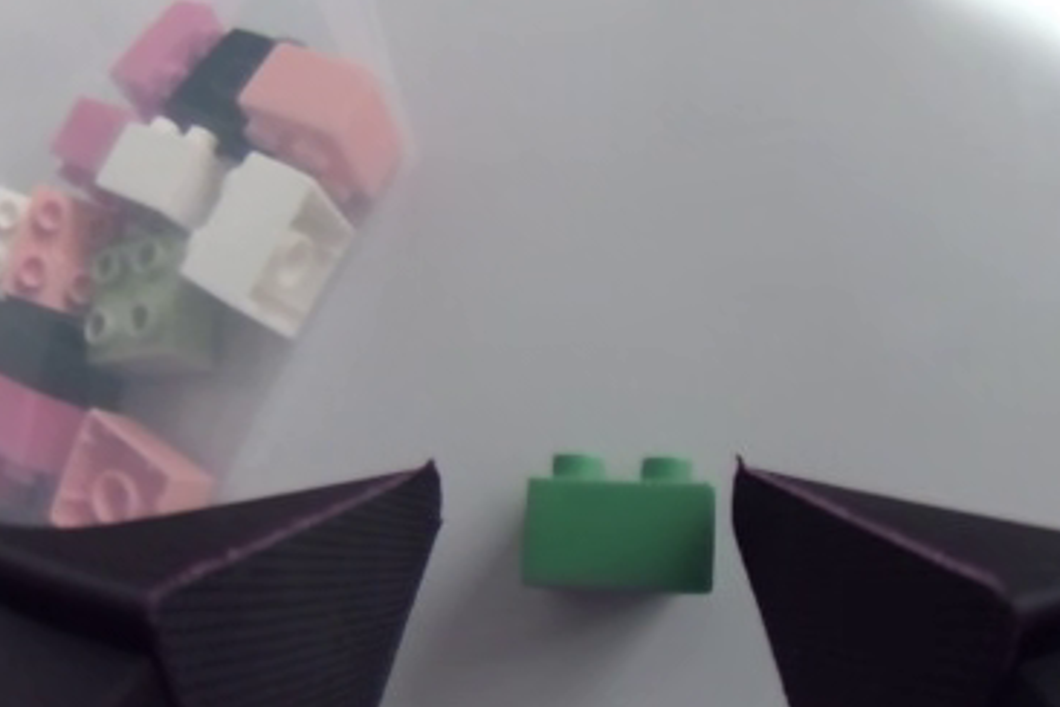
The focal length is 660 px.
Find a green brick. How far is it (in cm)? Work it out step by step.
Location: (615, 534)
Endpoints: (526, 519), (712, 528)
Apparent size = √((712 - 526)² + (528 - 519)²) = 186 px
Physical size ≈ 3.1 cm
Depth = focal length × physical size / apparent size = 660 × 3.1 / 186 = 11.0 cm
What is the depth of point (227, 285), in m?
0.123
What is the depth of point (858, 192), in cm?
15.4
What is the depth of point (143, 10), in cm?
20.0
